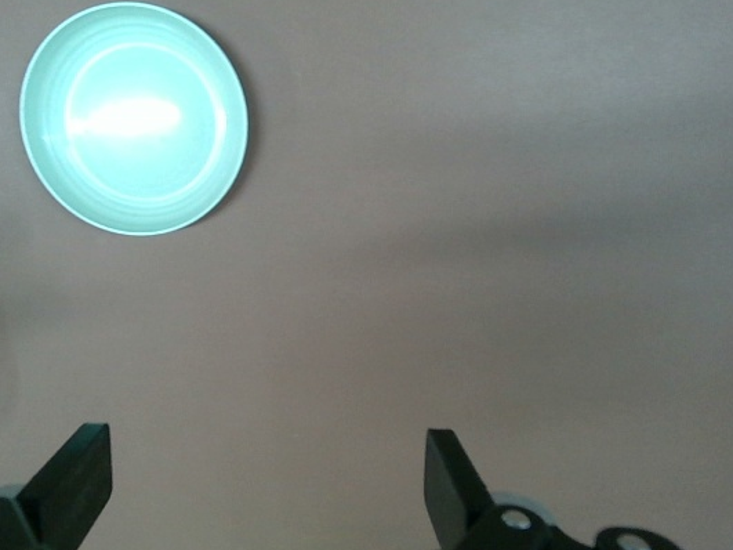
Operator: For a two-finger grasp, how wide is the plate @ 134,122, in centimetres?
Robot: About 19.8 centimetres.
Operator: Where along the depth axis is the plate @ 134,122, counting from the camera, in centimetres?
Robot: About 48.7 centimetres.
